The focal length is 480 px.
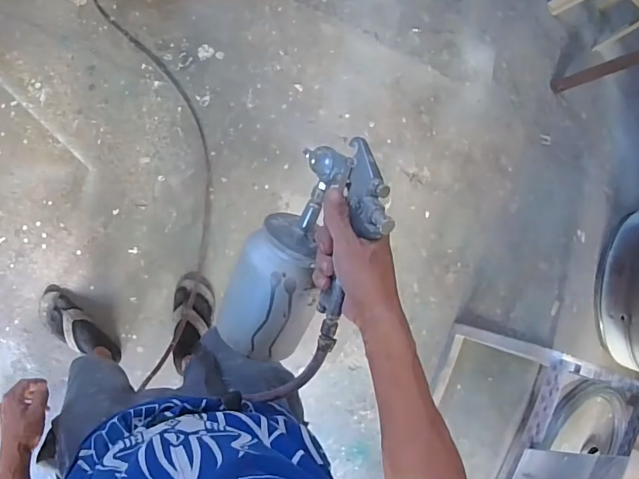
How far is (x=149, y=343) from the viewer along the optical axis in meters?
1.181

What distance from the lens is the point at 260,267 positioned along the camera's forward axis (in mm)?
499

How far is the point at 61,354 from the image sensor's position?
3.590ft

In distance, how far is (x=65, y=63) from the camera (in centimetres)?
109.5

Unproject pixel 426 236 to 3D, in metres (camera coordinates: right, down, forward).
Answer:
(0.331, -0.011, 1.446)

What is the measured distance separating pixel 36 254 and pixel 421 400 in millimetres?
1092

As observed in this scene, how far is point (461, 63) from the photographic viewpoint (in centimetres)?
143.8

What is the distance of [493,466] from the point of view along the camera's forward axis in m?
1.533

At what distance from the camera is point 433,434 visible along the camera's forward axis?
0.392 metres

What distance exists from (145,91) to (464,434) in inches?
57.26

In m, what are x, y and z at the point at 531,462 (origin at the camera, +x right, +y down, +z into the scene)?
(0.527, 0.509, 0.958)

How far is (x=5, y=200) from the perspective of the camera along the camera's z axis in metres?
1.061

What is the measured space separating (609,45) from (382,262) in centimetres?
194.2

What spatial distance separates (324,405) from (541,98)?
1278 mm

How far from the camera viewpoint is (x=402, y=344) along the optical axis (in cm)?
40.7

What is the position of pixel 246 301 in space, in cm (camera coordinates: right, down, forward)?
(-8.0, 6.9, 52.0)
